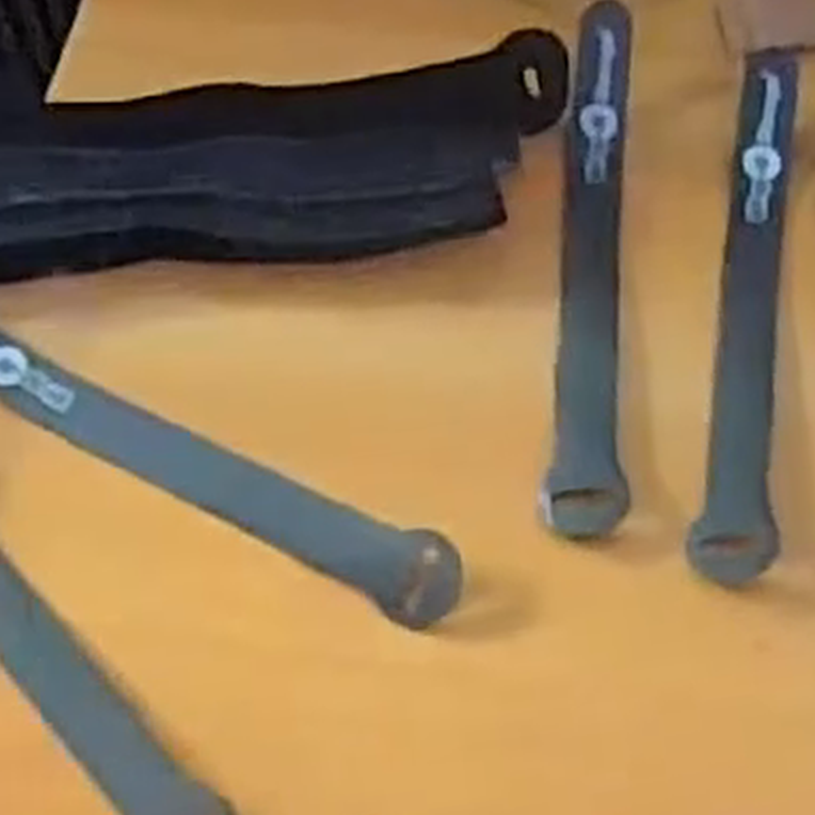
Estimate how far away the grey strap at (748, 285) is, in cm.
48.8
